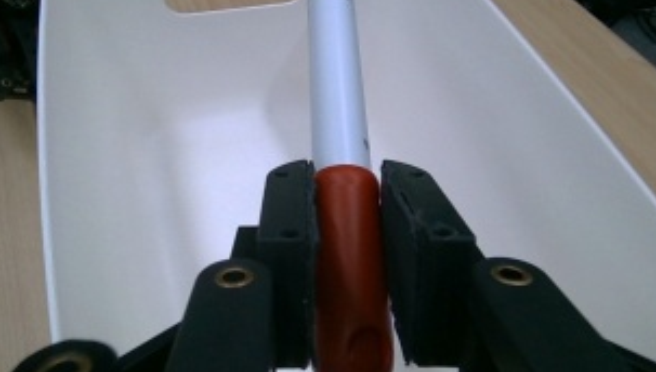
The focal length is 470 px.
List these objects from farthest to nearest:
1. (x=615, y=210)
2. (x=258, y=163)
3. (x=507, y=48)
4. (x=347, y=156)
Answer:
(x=258, y=163) → (x=507, y=48) → (x=615, y=210) → (x=347, y=156)

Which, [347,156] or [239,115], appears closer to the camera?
[347,156]

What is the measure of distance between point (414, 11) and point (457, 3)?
0.125 feet

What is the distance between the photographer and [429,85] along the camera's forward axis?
0.265 metres

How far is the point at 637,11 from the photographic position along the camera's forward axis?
5.428 feet

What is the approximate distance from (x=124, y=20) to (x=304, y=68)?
12.3cm

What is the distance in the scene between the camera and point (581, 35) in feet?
1.492

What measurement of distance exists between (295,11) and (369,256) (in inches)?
9.29

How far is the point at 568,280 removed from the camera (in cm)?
19.8

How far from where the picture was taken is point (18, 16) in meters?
0.269

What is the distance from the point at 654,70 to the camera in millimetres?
440

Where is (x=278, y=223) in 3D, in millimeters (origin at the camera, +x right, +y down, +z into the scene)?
(-8, 6, 76)

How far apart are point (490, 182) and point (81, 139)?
188mm

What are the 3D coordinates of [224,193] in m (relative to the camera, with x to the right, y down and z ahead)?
(-0.067, 0.005, 0.300)

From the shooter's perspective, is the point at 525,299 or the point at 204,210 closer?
the point at 525,299

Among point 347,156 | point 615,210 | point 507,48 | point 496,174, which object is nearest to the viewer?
point 347,156

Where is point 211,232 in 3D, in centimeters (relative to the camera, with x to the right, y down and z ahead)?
(-7.1, 2.8, 28.4)

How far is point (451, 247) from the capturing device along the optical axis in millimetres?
72

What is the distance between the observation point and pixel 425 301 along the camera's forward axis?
2.96 inches

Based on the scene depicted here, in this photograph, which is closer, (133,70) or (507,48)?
(507,48)

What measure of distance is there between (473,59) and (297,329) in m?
0.186

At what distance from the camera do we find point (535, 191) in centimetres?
21.0

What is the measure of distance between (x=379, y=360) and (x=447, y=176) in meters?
0.195
